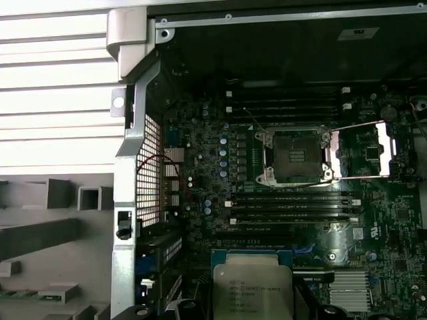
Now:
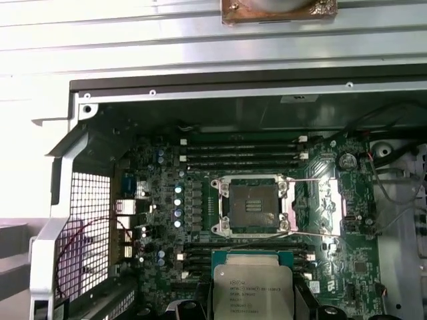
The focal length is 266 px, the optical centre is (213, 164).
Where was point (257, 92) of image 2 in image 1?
[329, 14]
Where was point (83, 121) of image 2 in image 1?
[158, 46]
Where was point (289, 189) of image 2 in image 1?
[332, 139]
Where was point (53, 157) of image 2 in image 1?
[125, 84]
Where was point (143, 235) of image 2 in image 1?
[189, 185]
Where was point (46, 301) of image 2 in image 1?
[129, 212]
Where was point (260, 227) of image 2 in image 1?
[304, 177]
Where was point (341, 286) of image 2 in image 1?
[384, 232]
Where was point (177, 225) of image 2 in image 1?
[223, 174]
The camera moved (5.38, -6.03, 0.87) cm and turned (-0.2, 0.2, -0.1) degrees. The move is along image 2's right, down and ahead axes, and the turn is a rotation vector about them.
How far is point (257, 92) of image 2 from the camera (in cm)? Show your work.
In image 1: (329, 14)
Lens distortion: small
Corrected for the turn = (329, 14) rotated by (0.2, -0.2, 0.1) degrees = (328, 13)
Disparity in y = 13 − 92 = -79 px
Pixels from centre = 13 − 164 = -151 px
Depth = (focal length × move down − pixels from centre × move ahead) ÷ disparity = (266 × (-6.03) − (-151) × 0.87) ÷ (-79) = (-1603.98 − (-131.37)) ÷ (-79) = -1472.61 ÷ (-79) = 18.6 cm
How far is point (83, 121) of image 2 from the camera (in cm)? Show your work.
In image 1: (158, 46)
Lens distortion: small
Corrected for the turn = (158, 46) rotated by (0.2, -0.2, 0.1) degrees = (157, 45)
Disparity in y = 45 − 121 = -76 px
Pixels from centre = 45 − 164 = -119 px
Depth = (focal length × move down − pixels from centre × move ahead) ÷ disparity = (266 × (-6.03) − (-119) × 0.87) ÷ (-76) = (-1603.98 − (-103.53)) ÷ (-76) = -1500.45 ÷ (-76) = 19.7 cm
